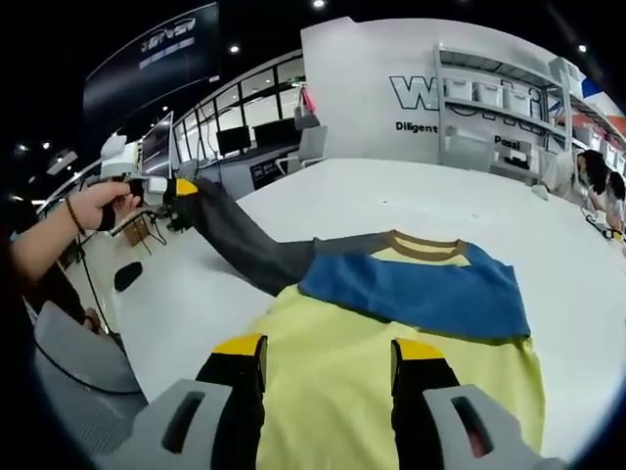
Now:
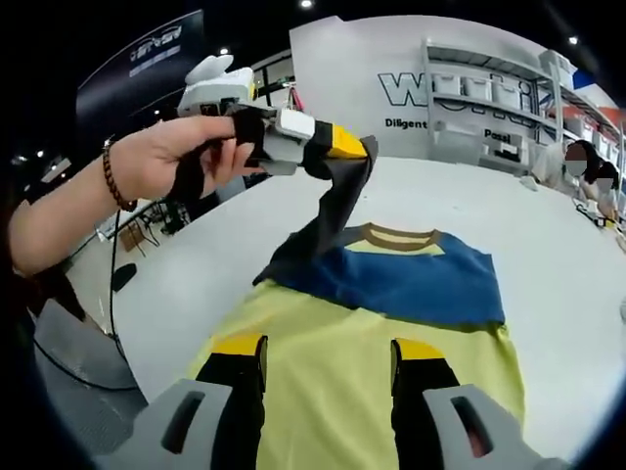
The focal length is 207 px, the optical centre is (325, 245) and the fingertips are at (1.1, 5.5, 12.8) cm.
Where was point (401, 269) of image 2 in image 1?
[429, 280]
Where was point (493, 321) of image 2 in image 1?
[519, 334]
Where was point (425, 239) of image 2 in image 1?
[450, 249]
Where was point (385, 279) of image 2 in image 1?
[415, 290]
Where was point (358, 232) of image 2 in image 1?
[383, 239]
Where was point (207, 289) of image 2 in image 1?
[220, 295]
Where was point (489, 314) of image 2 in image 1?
[515, 327]
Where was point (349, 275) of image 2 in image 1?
[378, 286]
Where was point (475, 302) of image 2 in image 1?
[502, 314]
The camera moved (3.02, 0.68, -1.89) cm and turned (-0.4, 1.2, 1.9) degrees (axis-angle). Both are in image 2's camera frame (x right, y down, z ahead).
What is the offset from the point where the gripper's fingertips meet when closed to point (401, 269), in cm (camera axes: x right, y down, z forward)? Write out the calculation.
Match in image 1: (429, 280)
Lens distortion: too large to triangulate
Estimated depth ≈ 26.6 cm
Right of the camera ≈ 10.3 cm
Down from the camera ≈ 3.2 cm
Offset = (right, down, depth) − fingertips = (10.3, 3.2, 26.6) − (1.1, 5.5, 12.8) = (9.2, -2.3, 13.8) cm
Between the fingers? no
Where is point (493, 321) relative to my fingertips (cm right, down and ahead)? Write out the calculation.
Match in image 1: (519, 334)
Lens distortion: too large to triangulate
Estimated depth ≈ 15.8 cm
Right of the camera ≈ 18.3 cm
Down from the camera ≈ 8.3 cm
Offset = (right, down, depth) − fingertips = (18.3, 8.3, 15.8) − (1.1, 5.5, 12.8) = (17.2, 2.8, 3.0) cm
Between the fingers? no
